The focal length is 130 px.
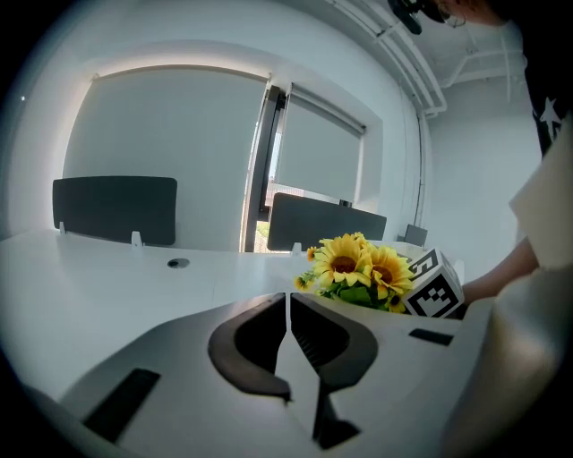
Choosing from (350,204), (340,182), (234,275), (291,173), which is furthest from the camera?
(350,204)

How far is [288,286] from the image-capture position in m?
0.339

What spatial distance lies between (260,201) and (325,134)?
64.8 cm

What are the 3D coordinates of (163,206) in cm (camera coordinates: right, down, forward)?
(-41.9, -7.5, 36.1)

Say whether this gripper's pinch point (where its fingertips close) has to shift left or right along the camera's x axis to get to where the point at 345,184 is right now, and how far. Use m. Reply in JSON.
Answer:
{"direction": "right", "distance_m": 0.436}

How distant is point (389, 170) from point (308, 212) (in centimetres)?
86.6

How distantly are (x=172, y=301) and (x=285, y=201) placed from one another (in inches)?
17.90

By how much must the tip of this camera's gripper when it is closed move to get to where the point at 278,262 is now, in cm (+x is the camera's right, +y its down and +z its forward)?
(-3.7, 7.2, 37.0)

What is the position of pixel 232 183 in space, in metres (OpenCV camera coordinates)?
(-0.260, -0.213, 0.603)

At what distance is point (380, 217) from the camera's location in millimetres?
763

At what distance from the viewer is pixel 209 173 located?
55.1 centimetres

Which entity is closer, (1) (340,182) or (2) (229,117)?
(2) (229,117)

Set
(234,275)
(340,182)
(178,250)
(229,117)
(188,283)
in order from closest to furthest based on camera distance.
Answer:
1. (188,283)
2. (234,275)
3. (178,250)
4. (229,117)
5. (340,182)

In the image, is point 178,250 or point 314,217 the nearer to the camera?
point 178,250

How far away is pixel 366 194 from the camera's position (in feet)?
3.053

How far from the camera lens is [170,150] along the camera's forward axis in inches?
17.84

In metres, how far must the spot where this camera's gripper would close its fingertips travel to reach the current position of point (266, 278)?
0.275

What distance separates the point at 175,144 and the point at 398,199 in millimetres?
1608

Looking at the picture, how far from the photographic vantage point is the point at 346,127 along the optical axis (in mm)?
863

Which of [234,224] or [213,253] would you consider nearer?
[213,253]

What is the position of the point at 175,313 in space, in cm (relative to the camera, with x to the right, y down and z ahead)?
(-19.6, 15.1, 17.4)

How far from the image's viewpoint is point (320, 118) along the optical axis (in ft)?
2.517

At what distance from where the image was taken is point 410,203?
44.86 inches

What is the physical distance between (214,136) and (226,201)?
0.325m

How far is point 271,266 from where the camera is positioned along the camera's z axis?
446mm

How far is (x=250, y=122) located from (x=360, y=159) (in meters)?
0.890

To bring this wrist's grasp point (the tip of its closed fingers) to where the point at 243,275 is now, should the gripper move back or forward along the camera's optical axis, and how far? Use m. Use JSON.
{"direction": "forward", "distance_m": 0.243}
